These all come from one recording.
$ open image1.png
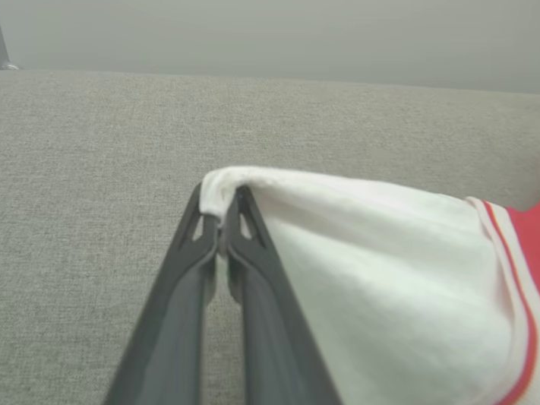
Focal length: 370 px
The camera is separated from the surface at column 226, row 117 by 30.7cm.
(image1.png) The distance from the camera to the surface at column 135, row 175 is 23.7cm.
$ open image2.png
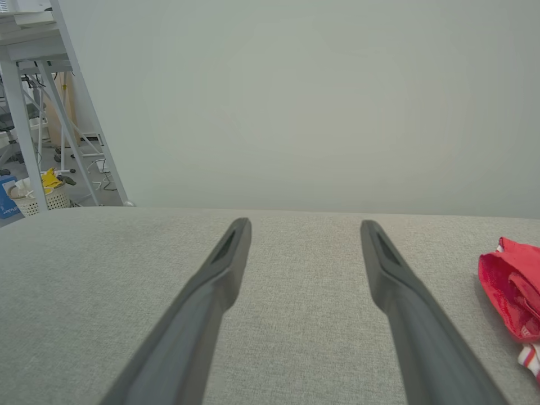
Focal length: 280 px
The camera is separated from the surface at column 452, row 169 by 56.1cm.
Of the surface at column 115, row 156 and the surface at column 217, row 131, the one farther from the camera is the surface at column 115, row 156.
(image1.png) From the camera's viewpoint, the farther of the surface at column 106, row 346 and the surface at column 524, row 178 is the surface at column 524, row 178.
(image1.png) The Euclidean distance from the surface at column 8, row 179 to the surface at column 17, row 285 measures 8.4cm.
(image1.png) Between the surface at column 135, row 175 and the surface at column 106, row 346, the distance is 11.3cm.
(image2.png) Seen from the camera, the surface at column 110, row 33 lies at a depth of 67.1cm.
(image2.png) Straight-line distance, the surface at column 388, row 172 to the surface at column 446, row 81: 21.0cm.
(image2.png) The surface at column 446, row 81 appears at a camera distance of 49.3cm.
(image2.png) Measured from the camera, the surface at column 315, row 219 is 45.4cm away.
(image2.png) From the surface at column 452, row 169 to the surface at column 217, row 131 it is 54.5cm.
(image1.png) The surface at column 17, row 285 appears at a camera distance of 17.2cm.
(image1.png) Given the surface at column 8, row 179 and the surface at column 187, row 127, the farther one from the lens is the surface at column 187, row 127.
